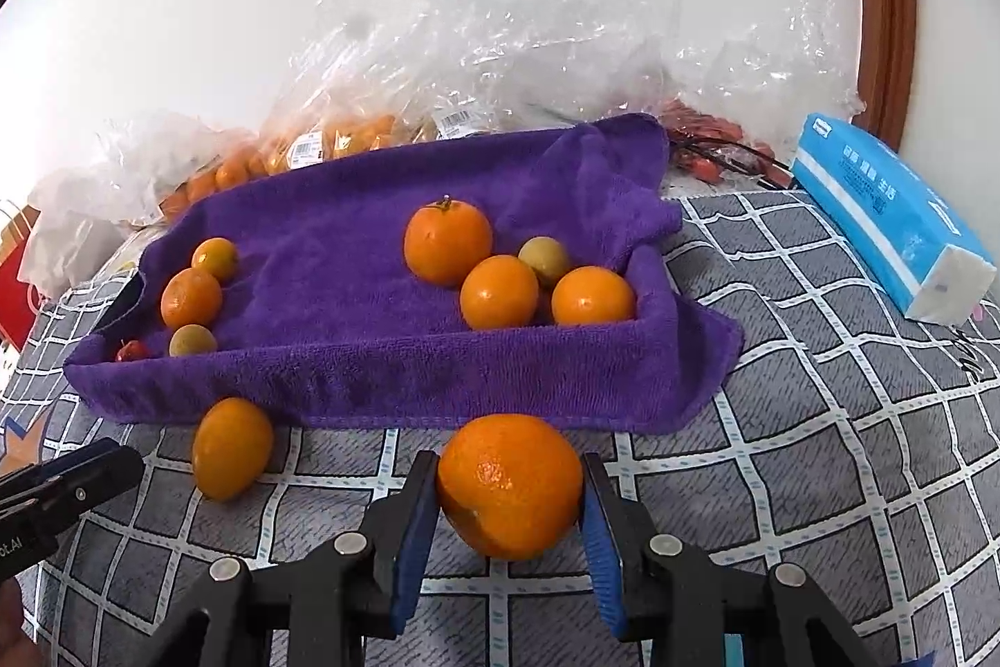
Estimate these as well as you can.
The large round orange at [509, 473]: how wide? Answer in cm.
About 3.6 centimetres across.
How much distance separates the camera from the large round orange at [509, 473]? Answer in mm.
It's roughly 98 millimetres from the lens.
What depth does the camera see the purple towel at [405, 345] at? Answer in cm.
It's 13.5 centimetres away.
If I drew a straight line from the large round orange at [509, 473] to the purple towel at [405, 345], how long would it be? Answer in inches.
Looks like 2.3 inches.
